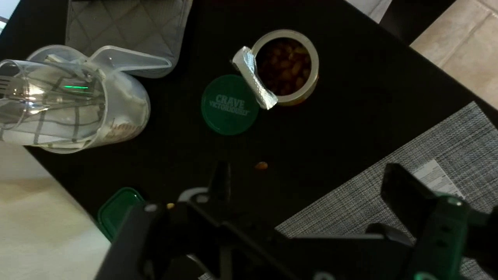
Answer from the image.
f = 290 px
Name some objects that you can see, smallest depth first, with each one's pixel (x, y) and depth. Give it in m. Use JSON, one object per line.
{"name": "crumpled foil seal", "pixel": [244, 60], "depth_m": 0.329}
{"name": "can of nuts", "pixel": [304, 91], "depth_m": 0.337}
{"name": "checkered cloth", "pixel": [465, 144], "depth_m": 0.351}
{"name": "white paper", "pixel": [431, 174], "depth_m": 0.361}
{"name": "checkered cloth", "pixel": [72, 125], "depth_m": 0.375}
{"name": "clear plastic pitcher", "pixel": [62, 99], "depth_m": 0.382}
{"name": "green round lid", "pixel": [229, 107], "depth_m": 0.417}
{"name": "gray quilted pot holder", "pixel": [154, 27], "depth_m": 0.425}
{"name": "green plastic container", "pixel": [111, 216], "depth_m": 0.469}

